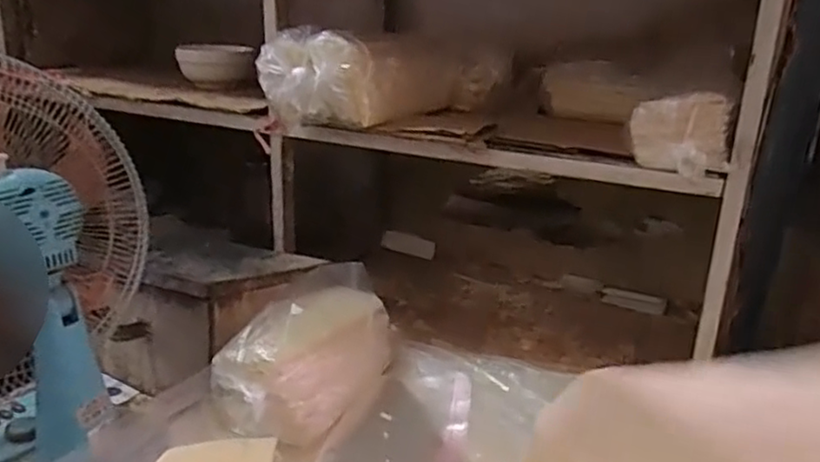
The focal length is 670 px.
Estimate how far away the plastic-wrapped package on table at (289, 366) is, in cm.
97.5
